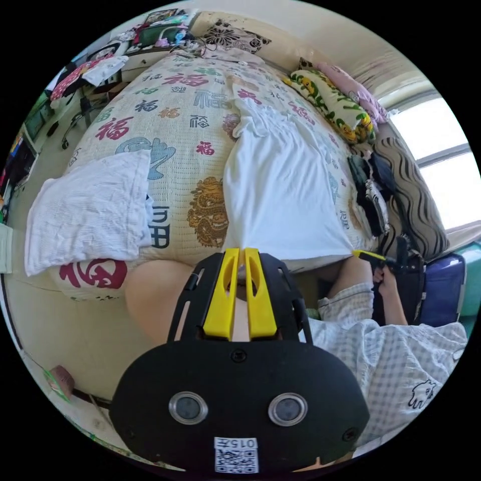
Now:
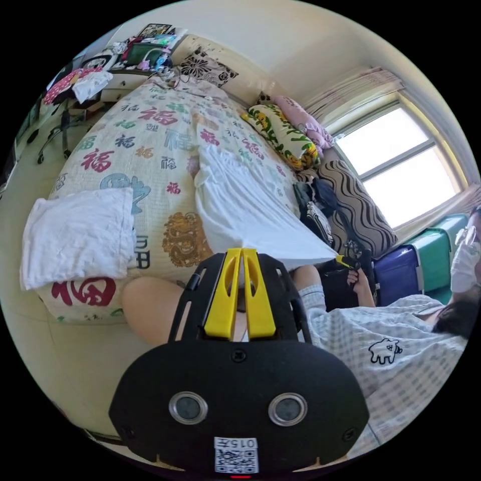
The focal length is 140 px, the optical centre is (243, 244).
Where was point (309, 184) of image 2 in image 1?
[366, 160]
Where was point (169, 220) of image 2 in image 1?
[197, 187]
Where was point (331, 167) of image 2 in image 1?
[388, 144]
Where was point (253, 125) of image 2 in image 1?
[297, 89]
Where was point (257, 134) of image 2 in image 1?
[304, 99]
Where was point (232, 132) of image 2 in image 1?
[276, 93]
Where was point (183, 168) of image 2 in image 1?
[217, 126]
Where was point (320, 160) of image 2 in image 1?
[375, 134]
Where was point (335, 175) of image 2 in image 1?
[392, 154]
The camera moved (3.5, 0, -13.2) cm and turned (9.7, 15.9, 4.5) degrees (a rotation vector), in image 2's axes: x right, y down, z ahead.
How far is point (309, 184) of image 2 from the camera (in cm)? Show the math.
Same point in image 1: (366, 160)
Lens distortion: too large to triangulate
Depth ≈ 121.7 cm
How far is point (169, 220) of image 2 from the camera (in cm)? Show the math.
Same point in image 1: (197, 187)
Lens distortion: too large to triangulate
Depth ≈ 46.2 cm
